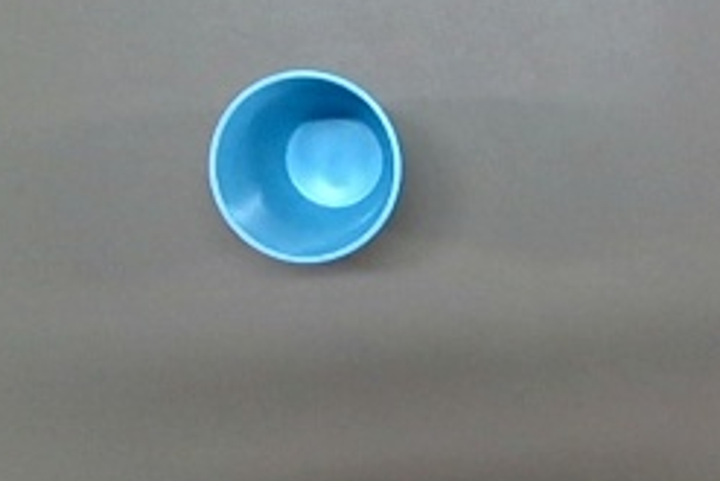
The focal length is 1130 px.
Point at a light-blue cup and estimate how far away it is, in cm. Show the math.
Pixel: (307, 167)
Edges: (304, 71), (304, 263)
Size in the image = 263 - 71 = 192 px
Real size ~ 8.7 cm
Distance from the camera = focal length * real size / size in the image = 1130 * 8.7 / 192 = 51.2 cm
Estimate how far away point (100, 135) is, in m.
0.557
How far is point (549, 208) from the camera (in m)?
0.575
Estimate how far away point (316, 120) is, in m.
0.549
